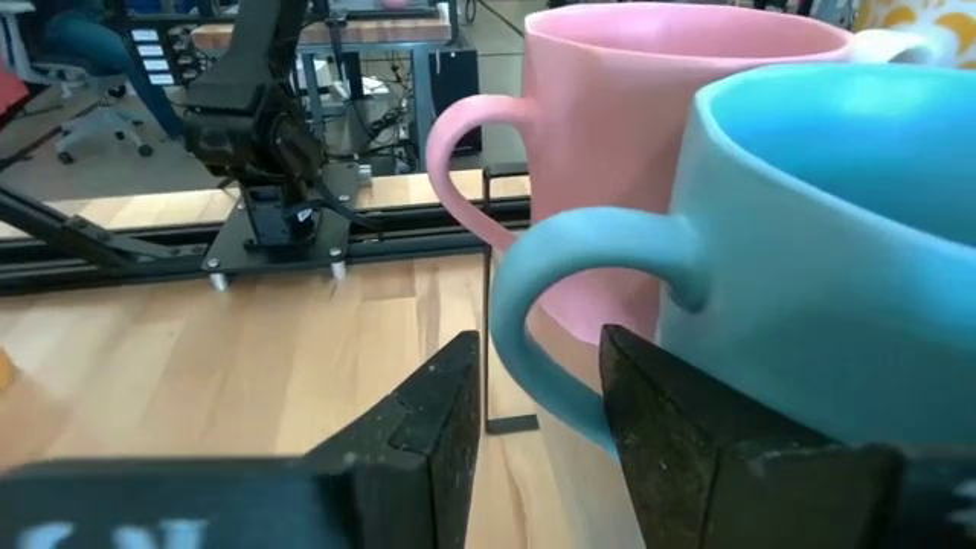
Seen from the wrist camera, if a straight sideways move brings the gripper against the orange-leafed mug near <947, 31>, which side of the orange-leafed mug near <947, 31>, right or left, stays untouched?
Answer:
right
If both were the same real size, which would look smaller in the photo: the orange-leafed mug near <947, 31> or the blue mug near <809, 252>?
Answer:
the orange-leafed mug
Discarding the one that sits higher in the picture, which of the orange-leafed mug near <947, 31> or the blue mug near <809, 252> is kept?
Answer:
the blue mug
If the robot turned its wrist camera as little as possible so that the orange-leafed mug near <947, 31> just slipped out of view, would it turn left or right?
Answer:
left
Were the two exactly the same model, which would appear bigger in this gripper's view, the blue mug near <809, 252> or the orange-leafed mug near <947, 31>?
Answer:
the blue mug
